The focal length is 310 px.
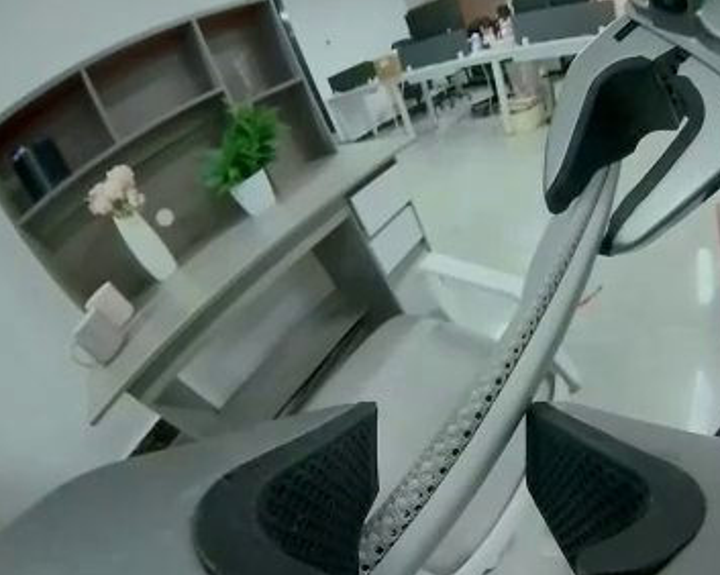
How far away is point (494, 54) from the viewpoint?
1929 millimetres

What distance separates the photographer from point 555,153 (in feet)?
0.433

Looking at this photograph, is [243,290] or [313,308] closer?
[243,290]

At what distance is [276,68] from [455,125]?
2962 millimetres

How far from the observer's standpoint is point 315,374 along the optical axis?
39.89 inches

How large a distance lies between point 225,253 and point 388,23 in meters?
5.061

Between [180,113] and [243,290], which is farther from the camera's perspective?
[180,113]

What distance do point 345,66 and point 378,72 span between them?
47.54 inches

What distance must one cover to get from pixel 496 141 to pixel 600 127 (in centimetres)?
278.5

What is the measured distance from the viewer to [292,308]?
1.160 m

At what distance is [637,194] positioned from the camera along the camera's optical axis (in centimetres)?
9.5

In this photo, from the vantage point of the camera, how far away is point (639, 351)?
0.701m

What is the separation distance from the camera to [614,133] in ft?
0.394

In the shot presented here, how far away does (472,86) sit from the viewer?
12.335 ft

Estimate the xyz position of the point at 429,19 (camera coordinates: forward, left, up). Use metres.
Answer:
(2.196, -0.501, 2.477)

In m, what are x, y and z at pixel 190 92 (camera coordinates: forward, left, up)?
(0.807, 0.536, 0.556)

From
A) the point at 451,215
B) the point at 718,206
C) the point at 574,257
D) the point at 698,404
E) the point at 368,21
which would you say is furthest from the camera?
the point at 368,21

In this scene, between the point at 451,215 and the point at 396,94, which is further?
the point at 396,94

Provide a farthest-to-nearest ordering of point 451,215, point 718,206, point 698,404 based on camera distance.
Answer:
point 451,215 > point 718,206 > point 698,404

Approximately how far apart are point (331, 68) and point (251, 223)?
12.778 feet

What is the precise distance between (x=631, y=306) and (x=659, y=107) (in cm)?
106.6

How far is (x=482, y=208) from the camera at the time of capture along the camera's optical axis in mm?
1702

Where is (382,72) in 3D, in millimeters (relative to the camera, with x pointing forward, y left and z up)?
(2823, -135, 2259)
